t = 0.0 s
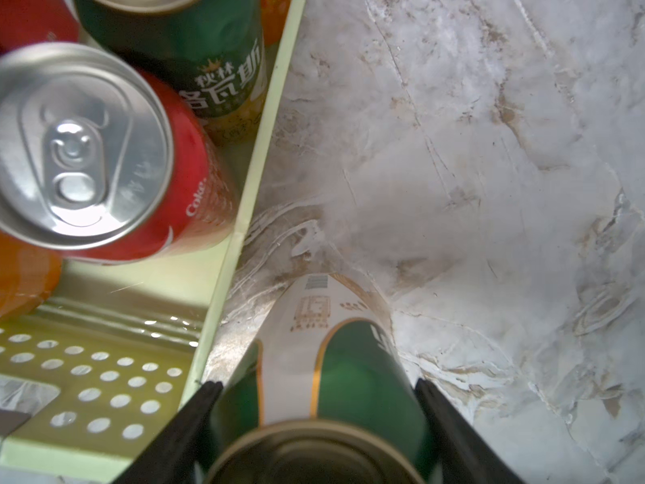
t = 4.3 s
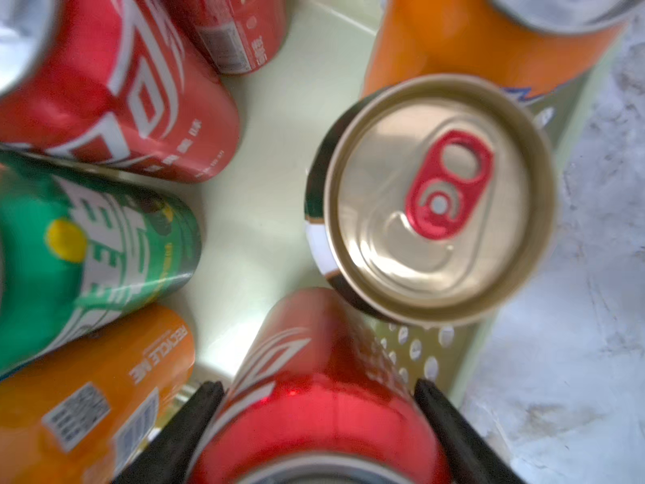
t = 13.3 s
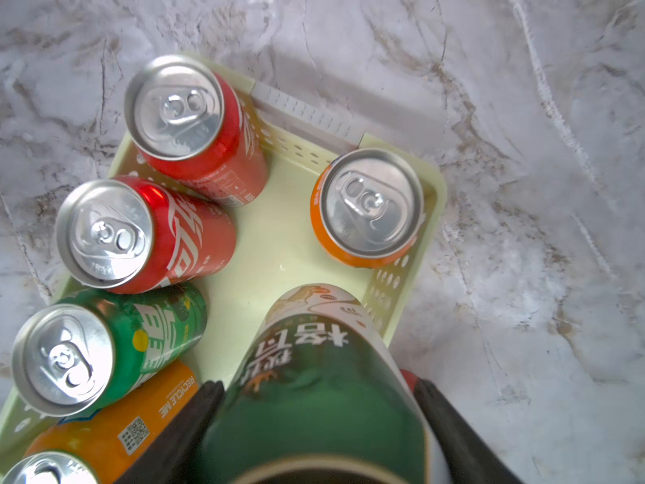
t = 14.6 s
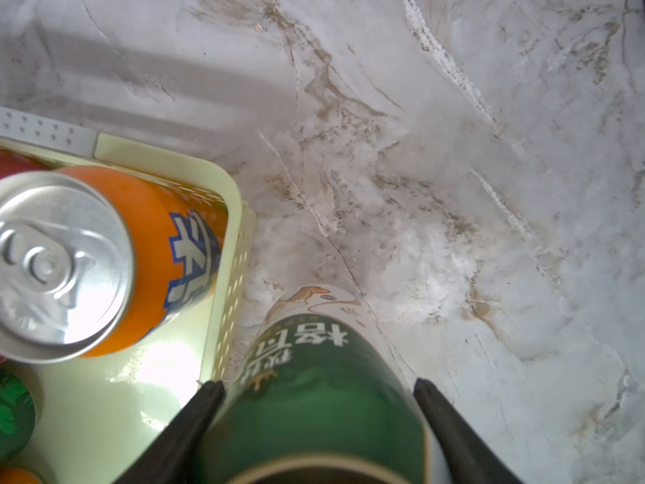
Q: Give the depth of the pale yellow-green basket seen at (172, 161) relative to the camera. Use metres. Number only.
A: 0.114
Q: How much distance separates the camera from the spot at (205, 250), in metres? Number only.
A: 0.125
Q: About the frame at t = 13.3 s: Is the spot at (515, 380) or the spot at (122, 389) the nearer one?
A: spot at (122, 389)
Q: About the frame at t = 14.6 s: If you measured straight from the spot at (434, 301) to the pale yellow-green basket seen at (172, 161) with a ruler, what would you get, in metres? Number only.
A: 0.191
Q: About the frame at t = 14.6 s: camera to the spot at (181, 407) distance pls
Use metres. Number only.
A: 0.201
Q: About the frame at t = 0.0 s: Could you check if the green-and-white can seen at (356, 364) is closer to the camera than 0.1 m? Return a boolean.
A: True
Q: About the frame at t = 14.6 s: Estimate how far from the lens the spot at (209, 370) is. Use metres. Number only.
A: 0.118
